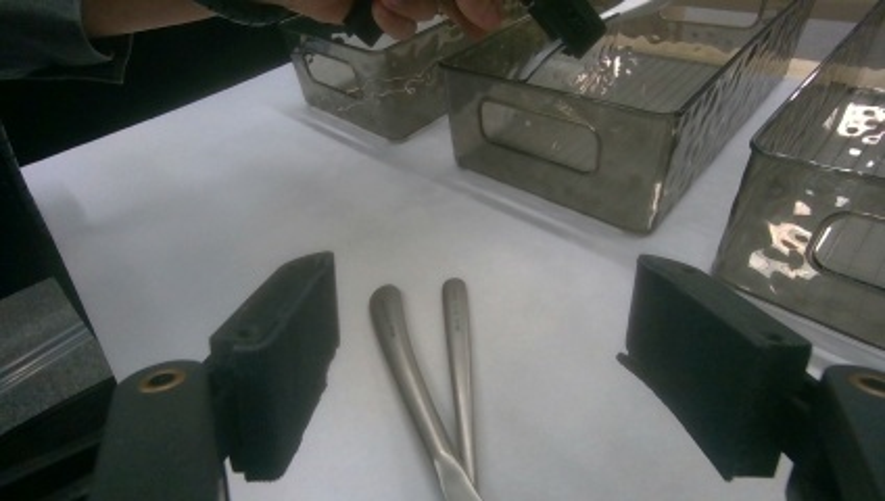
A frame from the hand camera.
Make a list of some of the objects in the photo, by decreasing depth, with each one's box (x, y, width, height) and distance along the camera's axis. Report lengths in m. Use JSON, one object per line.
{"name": "clear gray plastic bin", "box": [280, 17, 194, 125], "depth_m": 0.349}
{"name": "silver metal utensil", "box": [442, 278, 36, 208], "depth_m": 0.240}
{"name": "silver metal utensil", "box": [369, 286, 113, 215], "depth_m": 0.238}
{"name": "clear gray plastic bin", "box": [440, 0, 372, 234], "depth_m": 0.228}
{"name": "clear gray plastic bin", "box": [714, 2, 171, 347], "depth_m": 0.184}

